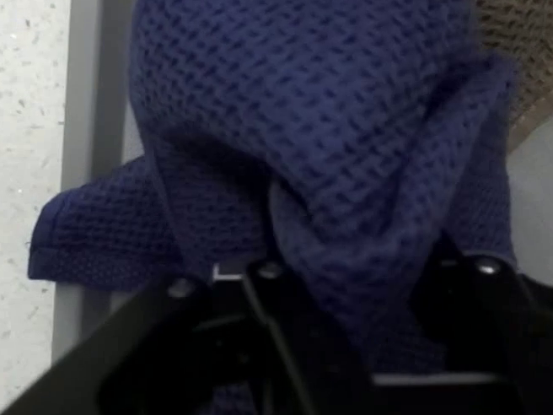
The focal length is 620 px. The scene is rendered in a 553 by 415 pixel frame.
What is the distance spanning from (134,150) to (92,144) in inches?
0.78

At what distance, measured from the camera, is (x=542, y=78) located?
23.4 cm

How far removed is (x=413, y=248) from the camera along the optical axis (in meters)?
0.12

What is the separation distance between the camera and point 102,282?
0.24 meters

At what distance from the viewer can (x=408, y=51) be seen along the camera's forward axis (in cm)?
12.4

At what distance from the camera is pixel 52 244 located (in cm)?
22.8

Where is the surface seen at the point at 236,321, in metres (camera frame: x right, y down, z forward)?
(-0.008, 0.021, 0.116)

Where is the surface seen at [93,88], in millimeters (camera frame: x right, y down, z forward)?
(-69, -45, 227)

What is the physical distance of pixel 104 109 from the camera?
0.767 feet

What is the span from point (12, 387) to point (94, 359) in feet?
0.69

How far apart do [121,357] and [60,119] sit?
0.17 meters

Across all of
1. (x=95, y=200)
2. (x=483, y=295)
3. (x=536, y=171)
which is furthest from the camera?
(x=536, y=171)

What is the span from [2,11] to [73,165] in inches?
2.74

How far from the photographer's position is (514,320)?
10.4 centimetres

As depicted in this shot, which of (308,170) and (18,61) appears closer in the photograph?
(308,170)

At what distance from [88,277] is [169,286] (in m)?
0.13

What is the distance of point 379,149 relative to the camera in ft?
0.40

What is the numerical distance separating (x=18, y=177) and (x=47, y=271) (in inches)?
1.86

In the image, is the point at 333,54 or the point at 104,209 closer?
the point at 333,54

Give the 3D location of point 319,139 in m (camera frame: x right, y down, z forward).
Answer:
(0.008, -0.013, 0.116)

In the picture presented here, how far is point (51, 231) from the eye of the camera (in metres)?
0.23

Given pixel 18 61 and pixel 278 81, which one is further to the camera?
pixel 18 61

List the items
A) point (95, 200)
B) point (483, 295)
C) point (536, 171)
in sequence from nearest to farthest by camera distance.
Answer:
point (483, 295), point (95, 200), point (536, 171)
